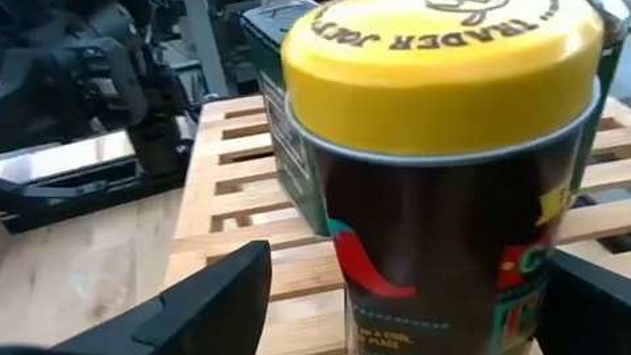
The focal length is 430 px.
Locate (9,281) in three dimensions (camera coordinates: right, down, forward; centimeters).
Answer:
(-28.7, 9.9, 42.7)

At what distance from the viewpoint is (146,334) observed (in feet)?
0.20

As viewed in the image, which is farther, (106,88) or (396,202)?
(106,88)

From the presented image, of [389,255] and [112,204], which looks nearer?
[389,255]

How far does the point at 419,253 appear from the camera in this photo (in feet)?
0.22

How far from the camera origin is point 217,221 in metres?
0.20

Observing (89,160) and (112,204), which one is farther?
(89,160)

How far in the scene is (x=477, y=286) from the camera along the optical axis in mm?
69

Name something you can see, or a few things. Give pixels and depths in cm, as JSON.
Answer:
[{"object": "yellow-lidded jar", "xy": [444, 206], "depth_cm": 6.1}]

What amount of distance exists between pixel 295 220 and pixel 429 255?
4.94 inches

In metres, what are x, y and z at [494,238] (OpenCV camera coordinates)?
(0.028, 0.009, 0.064)

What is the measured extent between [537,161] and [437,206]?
0.01m

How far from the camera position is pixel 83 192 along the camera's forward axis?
0.49 metres

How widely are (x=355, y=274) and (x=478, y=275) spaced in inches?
0.86

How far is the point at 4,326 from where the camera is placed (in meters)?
0.39

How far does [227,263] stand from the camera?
90 mm

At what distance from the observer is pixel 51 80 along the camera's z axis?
0.27 meters

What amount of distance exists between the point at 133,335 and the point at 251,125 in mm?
213
